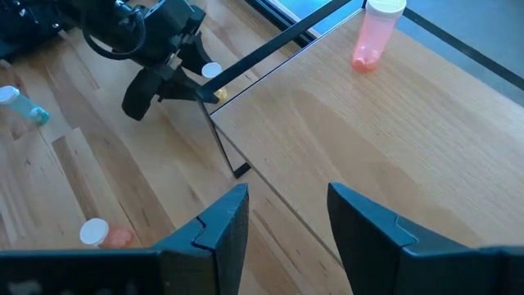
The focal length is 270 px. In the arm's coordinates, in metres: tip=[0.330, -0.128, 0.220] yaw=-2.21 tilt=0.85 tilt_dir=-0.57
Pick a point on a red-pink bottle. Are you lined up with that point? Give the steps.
Red-pink bottle: at (372, 28)
Spot straight below the gripper: (291, 255)
Offset right in the image: about 0.066 m
Offset up in the image: about 0.140 m
Image right, in the arm's axes = (cos(yaw), sin(yaw)) = (cos(-2.21), sin(-2.21)) = (-0.597, -0.803)
Image up, in the arm's axes = (-sin(yaw), cos(yaw)) = (0.803, -0.597)
Move = offset right * image right + offset up * image up = 0.066 * (-0.597, -0.803) + 0.140 * (0.803, -0.597) = (0.073, -0.137) m
Target = tip + move = (0.330, -0.128) + (0.073, -0.137) = (0.403, -0.265) m
Distance to move = sqrt(0.073^2 + (-0.137)^2) = 0.155 m
Lined up (within 0.02 m)? 0.155 >= 0.02, so no
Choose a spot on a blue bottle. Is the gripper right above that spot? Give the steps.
Blue bottle: at (13, 99)
Spot straight below the gripper: (291, 255)
Offset right in the image: about -0.375 m
Offset up in the image: about 0.192 m
Image right, in the arm's axes = (cos(yaw), sin(yaw)) = (cos(-2.21), sin(-2.21)) = (-0.597, -0.803)
Image up, in the arm's axes = (-sin(yaw), cos(yaw)) = (0.803, -0.597)
Move = offset right * image right + offset up * image up = -0.375 * (-0.597, -0.803) + 0.192 * (0.803, -0.597) = (0.378, 0.187) m
Target = tip + move = (0.330, -0.128) + (0.378, 0.187) = (0.708, 0.059) m
Distance to move = sqrt(0.378^2 + 0.187^2) = 0.422 m
Lined up (within 0.02 m)? 0.422 >= 0.02, so no
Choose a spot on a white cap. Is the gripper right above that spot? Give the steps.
White cap: at (95, 228)
Spot straight below the gripper: (291, 255)
Offset right in the image: about -0.203 m
Offset up in the image: about 0.020 m
Image right, in the arm's axes = (cos(yaw), sin(yaw)) = (cos(-2.21), sin(-2.21)) = (-0.597, -0.803)
Image up, in the arm's axes = (-sin(yaw), cos(yaw)) = (0.803, -0.597)
Move = offset right * image right + offset up * image up = -0.203 * (-0.597, -0.803) + 0.020 * (0.803, -0.597) = (0.137, 0.151) m
Target = tip + move = (0.330, -0.128) + (0.137, 0.151) = (0.467, 0.023) m
Distance to move = sqrt(0.137^2 + 0.151^2) = 0.204 m
Lined up (within 0.02 m)? 0.204 >= 0.02, so no
